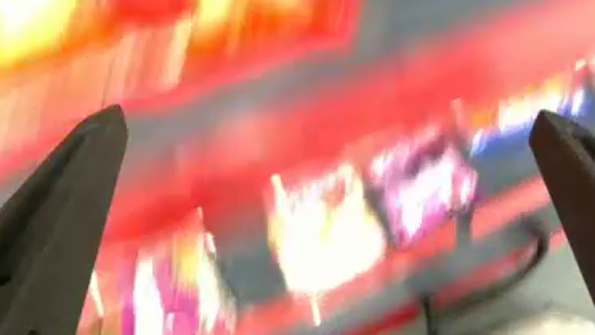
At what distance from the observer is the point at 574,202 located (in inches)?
4.33

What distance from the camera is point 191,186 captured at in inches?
7.88

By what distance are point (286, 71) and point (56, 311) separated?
131 millimetres

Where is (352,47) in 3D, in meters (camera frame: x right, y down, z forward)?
(0.021, -0.046, 0.202)

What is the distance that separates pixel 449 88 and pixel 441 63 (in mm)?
11

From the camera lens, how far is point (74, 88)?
18.9 cm

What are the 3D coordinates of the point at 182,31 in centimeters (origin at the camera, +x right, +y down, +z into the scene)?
(-4.2, -4.9, 18.9)

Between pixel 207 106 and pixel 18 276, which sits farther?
pixel 207 106

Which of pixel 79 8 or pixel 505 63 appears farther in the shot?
pixel 505 63

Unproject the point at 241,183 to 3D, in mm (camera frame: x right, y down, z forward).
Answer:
(-22, 6, 206)

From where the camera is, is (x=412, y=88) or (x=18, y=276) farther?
(x=412, y=88)

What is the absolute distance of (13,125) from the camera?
7.47 inches

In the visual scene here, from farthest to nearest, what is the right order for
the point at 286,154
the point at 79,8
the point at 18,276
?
the point at 286,154 > the point at 79,8 > the point at 18,276

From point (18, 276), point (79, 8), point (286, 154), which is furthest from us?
point (286, 154)

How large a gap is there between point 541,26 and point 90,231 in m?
0.192

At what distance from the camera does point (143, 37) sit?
18.6 cm

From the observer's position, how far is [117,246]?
204mm

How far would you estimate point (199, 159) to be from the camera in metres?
0.196

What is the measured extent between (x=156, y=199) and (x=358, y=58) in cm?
9.3

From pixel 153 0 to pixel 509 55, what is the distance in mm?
142

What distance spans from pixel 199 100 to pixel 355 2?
0.072m

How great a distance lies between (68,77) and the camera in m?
0.186

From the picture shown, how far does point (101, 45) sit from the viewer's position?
0.184m
